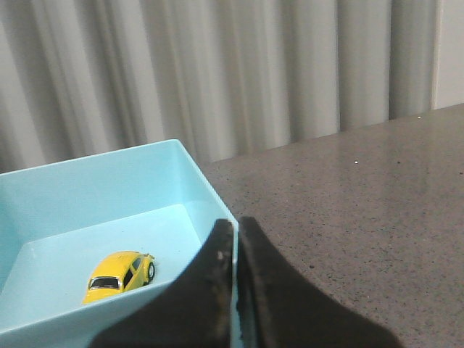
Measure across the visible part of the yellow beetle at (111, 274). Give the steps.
Real size ≈ 6.5 cm
Edges: (89, 281), (152, 262)
Size in pixels = √((152 − 89)² + (281 − 262)²) = 66 px
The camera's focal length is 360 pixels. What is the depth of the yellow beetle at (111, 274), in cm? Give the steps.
Distance = focal length × real size / size in pixels = 360 × 6.5 / 66 = 35.5 cm
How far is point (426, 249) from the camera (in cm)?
38.1
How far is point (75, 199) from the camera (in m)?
0.48
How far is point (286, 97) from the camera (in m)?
0.73
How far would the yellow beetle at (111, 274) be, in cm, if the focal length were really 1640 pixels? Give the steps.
Distance = focal length × real size / size in pixels = 1640 × 6.5 / 66 = 161.5 cm
